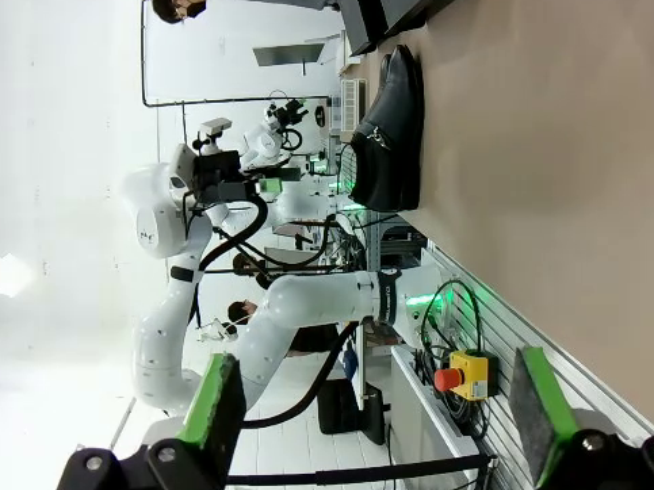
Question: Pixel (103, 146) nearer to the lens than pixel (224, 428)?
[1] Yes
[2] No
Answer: [2]

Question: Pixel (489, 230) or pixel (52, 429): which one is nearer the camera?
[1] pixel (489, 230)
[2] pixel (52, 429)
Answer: [1]

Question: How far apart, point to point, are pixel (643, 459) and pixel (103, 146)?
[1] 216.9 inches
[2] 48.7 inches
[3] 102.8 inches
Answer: [1]

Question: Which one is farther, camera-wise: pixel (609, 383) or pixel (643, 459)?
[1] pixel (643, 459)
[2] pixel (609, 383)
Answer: [2]

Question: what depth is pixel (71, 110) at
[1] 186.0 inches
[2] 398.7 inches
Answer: [1]

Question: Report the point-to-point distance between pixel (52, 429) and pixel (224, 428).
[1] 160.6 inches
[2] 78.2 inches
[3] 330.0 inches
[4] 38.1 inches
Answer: [1]

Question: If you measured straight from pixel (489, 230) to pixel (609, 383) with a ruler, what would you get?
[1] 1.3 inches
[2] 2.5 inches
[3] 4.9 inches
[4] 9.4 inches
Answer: [4]

